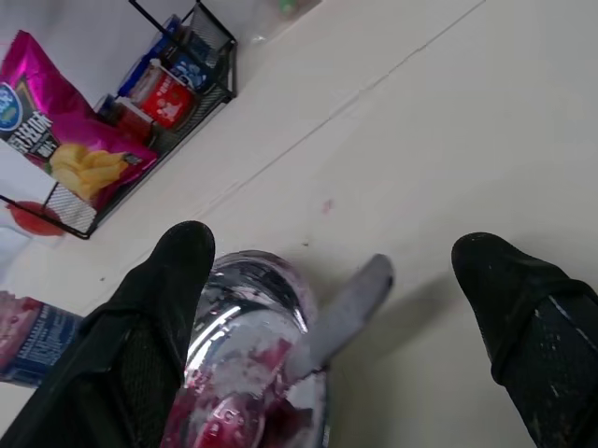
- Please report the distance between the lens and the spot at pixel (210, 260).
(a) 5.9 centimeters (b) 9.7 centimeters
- (b)
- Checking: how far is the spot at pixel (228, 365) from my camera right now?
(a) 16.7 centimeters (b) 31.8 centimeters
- (a)
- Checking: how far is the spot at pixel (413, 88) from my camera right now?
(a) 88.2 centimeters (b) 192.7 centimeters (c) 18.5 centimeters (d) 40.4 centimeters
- (c)
